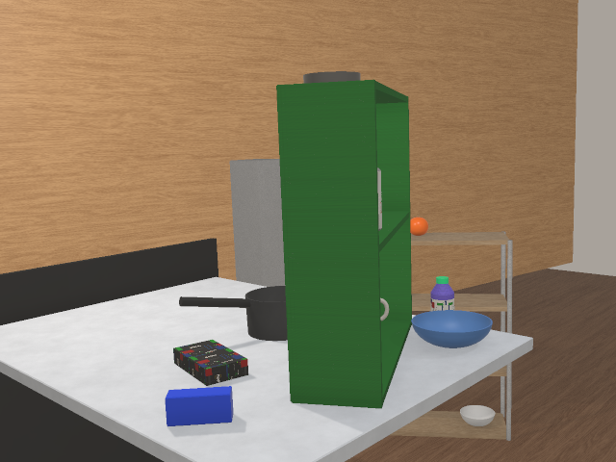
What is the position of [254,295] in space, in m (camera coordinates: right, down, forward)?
(-0.136, 0.163, 1.643)

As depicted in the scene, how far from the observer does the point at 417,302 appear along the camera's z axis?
8.594 ft

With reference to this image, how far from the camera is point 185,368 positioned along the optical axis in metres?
1.348

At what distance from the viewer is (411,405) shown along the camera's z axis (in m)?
1.129

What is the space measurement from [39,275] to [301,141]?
1.087 meters

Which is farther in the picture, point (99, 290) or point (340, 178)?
point (99, 290)

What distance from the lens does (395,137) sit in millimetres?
1546

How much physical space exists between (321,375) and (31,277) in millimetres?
1049

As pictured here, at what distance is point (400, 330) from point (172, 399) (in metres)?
0.627

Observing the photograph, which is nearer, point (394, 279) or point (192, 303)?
point (192, 303)

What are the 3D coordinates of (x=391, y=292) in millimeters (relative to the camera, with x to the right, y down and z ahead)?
(209, 153, 1605)

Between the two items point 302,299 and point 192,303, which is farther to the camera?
point 192,303

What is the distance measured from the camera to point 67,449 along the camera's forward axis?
1930 millimetres

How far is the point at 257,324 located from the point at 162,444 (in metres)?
0.534

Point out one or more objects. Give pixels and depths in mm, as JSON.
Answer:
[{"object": "box", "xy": [211, 362], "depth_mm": 1295}, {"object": "pot", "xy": [259, 314], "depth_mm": 1530}, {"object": "bowl", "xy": [451, 324], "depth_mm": 1524}, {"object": "block", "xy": [199, 406], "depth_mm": 1087}]

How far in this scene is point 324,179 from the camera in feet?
3.568

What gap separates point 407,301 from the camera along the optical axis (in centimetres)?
159.8

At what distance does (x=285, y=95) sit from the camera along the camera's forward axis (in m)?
1.084
